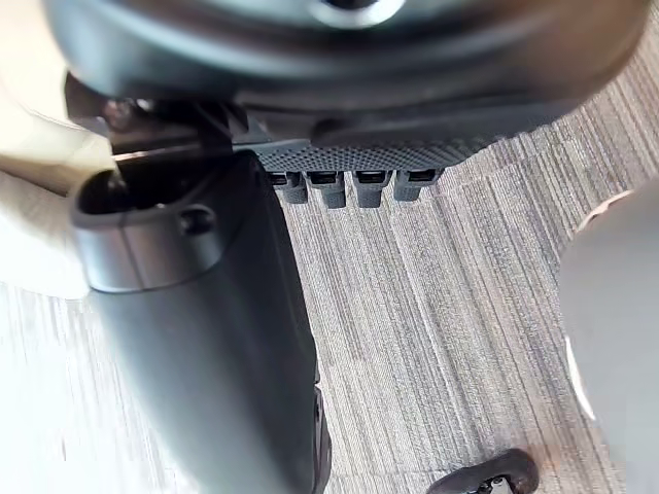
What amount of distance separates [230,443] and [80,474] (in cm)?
148.5

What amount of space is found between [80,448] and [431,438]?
1183 mm

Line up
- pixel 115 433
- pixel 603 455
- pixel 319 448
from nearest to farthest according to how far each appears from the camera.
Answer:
pixel 319 448
pixel 603 455
pixel 115 433

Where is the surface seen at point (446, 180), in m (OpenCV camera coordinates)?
(0.210, -0.136, 0.596)

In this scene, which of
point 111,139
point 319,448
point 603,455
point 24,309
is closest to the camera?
point 111,139

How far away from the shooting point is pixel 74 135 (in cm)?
71.0

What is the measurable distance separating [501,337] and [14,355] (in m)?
1.78

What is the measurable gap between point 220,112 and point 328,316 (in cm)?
65.7

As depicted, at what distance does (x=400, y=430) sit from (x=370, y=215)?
43.5 cm

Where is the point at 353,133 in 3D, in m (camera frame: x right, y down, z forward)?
(0.003, -0.022, 0.058)

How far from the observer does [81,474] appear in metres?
1.03

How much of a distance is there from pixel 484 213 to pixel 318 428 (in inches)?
22.31

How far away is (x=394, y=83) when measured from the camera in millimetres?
48

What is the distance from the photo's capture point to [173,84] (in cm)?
4.6

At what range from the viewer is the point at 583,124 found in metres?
0.51

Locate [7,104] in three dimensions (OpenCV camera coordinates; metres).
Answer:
(-0.682, -0.304, 0.620)

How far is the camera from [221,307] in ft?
0.16

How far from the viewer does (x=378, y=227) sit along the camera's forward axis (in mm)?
651

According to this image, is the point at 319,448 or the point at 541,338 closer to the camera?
the point at 319,448

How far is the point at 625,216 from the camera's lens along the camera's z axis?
0.15 m

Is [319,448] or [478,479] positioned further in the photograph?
[478,479]

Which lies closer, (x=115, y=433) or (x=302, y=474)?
(x=302, y=474)

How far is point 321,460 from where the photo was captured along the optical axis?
8.5cm
